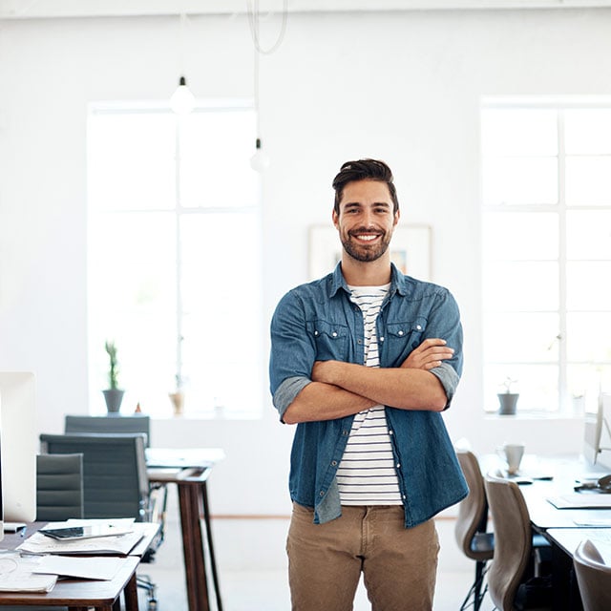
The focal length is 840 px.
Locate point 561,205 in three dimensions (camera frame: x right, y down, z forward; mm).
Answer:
(1806, -703, 5934)

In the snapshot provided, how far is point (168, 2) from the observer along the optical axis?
5641 mm

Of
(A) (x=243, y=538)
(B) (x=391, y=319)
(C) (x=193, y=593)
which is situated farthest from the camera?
(A) (x=243, y=538)

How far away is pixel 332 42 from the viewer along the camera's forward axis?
5.76 metres

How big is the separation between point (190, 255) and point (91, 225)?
0.72 m

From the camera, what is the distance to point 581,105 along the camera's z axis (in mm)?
5922

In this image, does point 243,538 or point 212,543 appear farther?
point 243,538

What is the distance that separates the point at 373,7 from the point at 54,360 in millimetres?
3228

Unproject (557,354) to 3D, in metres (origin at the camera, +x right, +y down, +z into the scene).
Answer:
(1.77, 0.35, 5.92)

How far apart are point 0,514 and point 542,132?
4915 mm

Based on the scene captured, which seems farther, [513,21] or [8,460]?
[513,21]

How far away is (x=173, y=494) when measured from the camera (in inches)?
244

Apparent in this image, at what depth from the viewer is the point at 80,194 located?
5.84 metres

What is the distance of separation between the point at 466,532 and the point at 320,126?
306cm

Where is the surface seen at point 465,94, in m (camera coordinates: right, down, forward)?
(1.09, -1.44, 5.72)

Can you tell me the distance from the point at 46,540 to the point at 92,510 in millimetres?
1520

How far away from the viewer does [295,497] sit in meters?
2.16

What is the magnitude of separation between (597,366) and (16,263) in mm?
4113

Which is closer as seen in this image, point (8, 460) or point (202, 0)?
point (8, 460)

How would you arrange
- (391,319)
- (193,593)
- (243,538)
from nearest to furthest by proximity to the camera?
(391,319), (193,593), (243,538)

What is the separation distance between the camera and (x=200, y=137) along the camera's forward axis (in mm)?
6102

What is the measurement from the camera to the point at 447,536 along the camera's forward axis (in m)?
5.43

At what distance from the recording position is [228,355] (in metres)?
6.04
